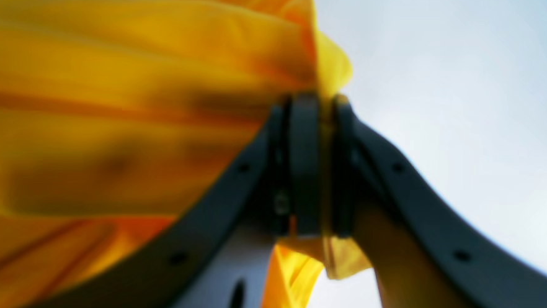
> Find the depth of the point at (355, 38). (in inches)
8.0 inches
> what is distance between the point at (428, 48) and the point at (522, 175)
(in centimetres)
13.1 centimetres
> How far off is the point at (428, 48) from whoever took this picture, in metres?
0.217 metres
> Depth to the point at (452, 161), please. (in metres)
0.229 metres
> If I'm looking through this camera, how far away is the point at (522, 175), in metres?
0.245 metres
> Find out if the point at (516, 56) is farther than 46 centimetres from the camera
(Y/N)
N
